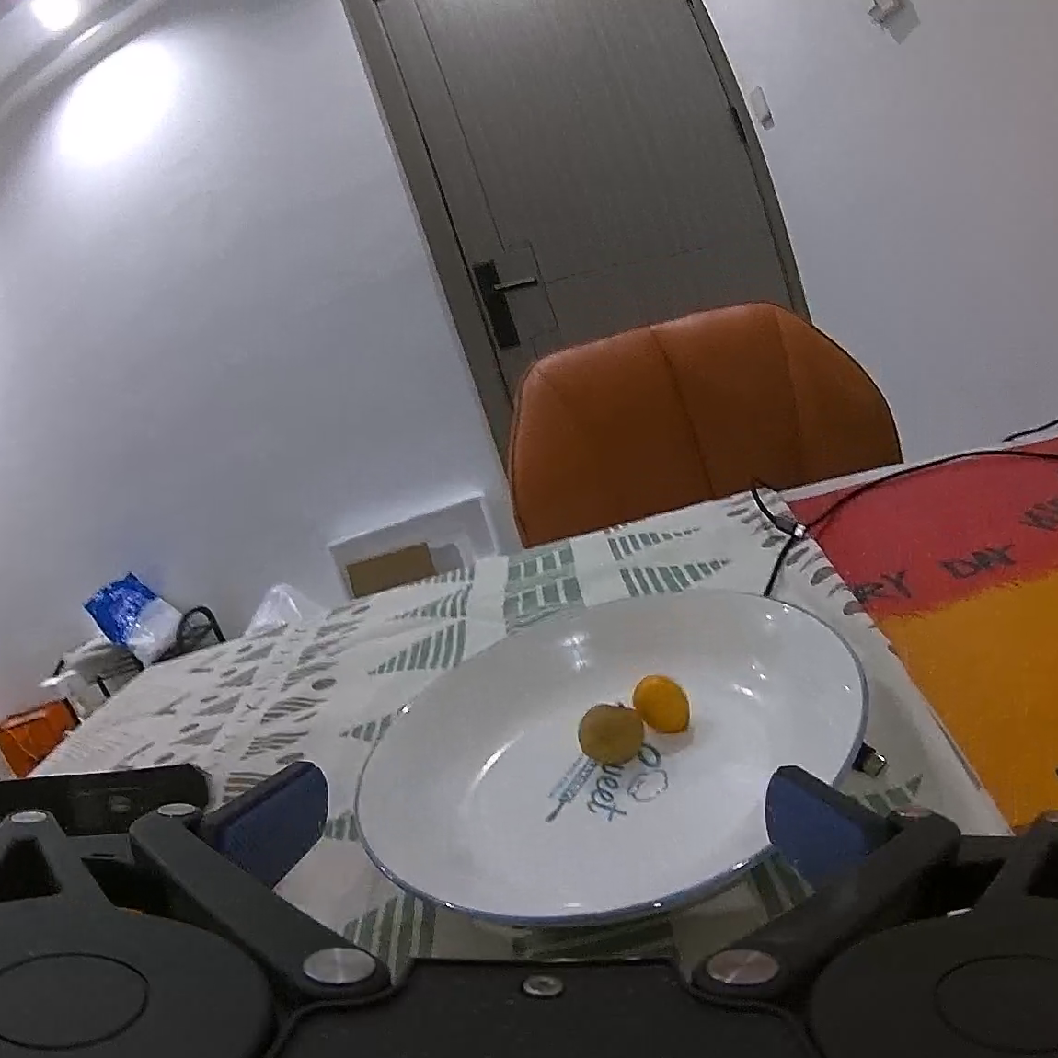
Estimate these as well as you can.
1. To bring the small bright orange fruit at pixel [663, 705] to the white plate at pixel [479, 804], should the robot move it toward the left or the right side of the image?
left
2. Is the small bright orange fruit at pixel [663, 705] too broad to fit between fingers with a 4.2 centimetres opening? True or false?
false
